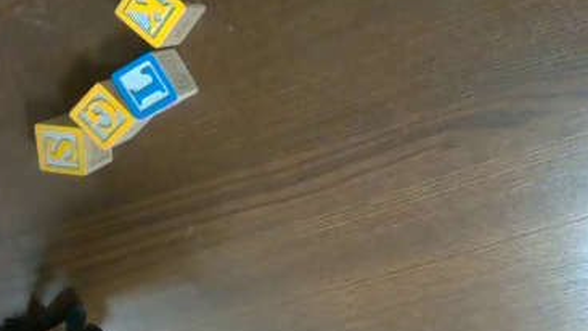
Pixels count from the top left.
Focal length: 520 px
[request] Looking at this photo, what's the depth of the spot at x=20, y=32?
A. 16.6 cm
B. 166.7 cm
C. 77.2 cm
D. 35.8 cm
[reply] D. 35.8 cm
[request] What distance is the spot at x=407, y=200 from the camera at?
A. 69.5 cm
B. 144.8 cm
C. 33.4 cm
[reply] C. 33.4 cm
[request] depth of the spot at x=563, y=198
A. 15.0 cm
B. 31.1 cm
[reply] B. 31.1 cm
[request] If I'm looking through this camera, how far away is the spot at x=556, y=254?
A. 17.0 cm
B. 116.6 cm
C. 61.4 cm
D. 32.3 cm
[reply] D. 32.3 cm
[request] Distance of the spot at x=245, y=237 from the lens?
A. 102.0 cm
B. 61.1 cm
C. 36.6 cm
[reply] C. 36.6 cm
[request] Between the spot at x=227, y=243 and the spot at x=407, y=200, what's the distance?
A. 19.5 cm
B. 12.8 cm
C. 8.4 cm
D. 29.8 cm
[reply] B. 12.8 cm
